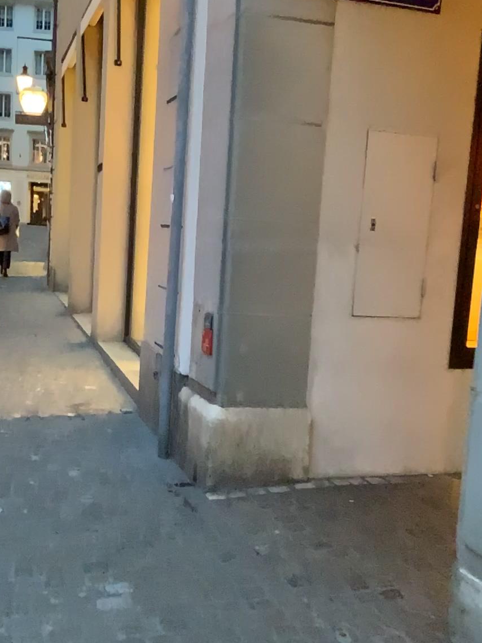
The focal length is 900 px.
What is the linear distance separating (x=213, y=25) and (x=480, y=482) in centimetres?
268

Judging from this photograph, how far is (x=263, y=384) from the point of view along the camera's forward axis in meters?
4.29

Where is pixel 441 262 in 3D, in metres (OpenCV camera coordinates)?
(1.00, -0.30, 4.53)

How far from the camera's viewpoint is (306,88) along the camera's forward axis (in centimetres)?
416

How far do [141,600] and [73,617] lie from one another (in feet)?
0.83

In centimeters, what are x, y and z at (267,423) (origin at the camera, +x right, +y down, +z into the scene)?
(13, 48, 427)

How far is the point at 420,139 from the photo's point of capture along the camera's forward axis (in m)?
4.43

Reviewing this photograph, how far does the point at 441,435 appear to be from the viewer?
4.65m

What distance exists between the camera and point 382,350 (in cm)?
448

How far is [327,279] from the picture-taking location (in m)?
4.31

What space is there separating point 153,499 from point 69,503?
0.38 m

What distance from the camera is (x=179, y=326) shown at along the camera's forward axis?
188 inches

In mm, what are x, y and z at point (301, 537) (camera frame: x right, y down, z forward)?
(248, 880, 3646)

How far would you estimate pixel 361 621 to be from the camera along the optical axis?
114 inches

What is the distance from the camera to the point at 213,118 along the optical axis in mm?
4207
